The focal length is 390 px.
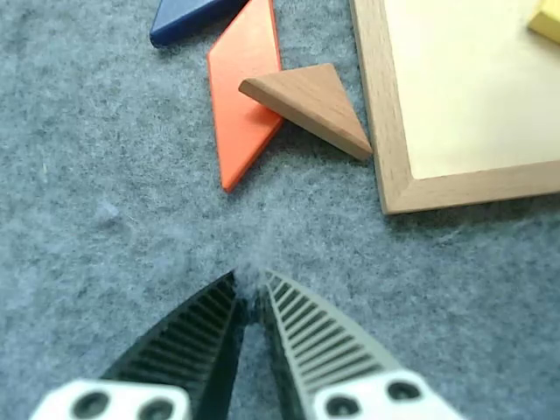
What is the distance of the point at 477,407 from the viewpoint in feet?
0.403

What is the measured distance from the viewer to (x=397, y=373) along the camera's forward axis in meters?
0.077

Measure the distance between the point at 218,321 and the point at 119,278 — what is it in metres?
0.051

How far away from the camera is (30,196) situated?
14.3cm

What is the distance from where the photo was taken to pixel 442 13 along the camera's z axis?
0.134 metres

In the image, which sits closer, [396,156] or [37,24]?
[396,156]

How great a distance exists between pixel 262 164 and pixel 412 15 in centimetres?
7.2

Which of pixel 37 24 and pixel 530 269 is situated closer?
pixel 530 269

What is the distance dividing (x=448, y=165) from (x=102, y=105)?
0.400ft

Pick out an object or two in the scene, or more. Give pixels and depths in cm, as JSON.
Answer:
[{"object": "plain wooden triangle", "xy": [313, 100], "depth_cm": 12.2}]

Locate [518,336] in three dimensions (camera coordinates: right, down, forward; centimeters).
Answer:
(7.5, 3.9, 12.4)

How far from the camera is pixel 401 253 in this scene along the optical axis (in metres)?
0.130

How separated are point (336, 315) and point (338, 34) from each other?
0.320 feet

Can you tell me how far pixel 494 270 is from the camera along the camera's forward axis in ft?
0.416

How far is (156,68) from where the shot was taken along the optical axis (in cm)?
14.4

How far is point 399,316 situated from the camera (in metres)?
0.127

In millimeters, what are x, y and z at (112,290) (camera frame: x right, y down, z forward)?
(-58, 28, 136)
